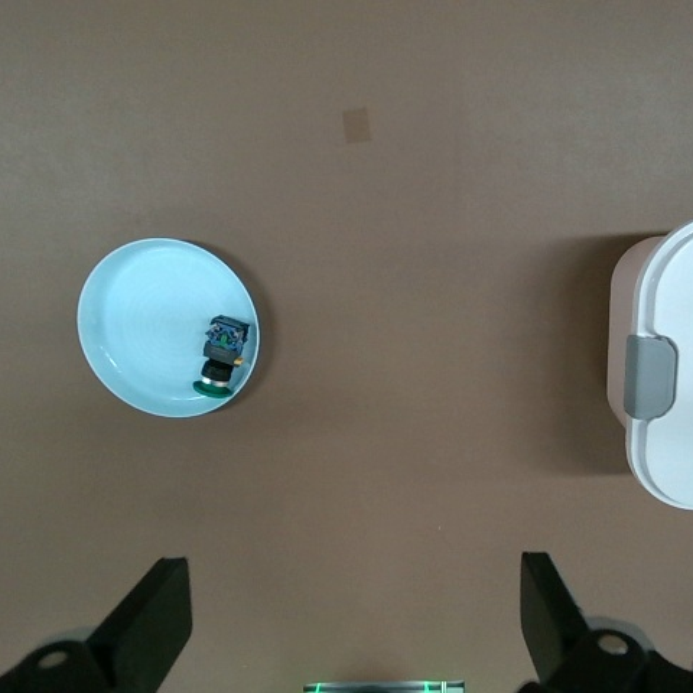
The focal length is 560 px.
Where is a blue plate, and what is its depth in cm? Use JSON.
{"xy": [150, 299], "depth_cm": 57.5}
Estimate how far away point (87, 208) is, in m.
0.555
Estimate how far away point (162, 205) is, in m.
0.552
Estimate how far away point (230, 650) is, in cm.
67.9
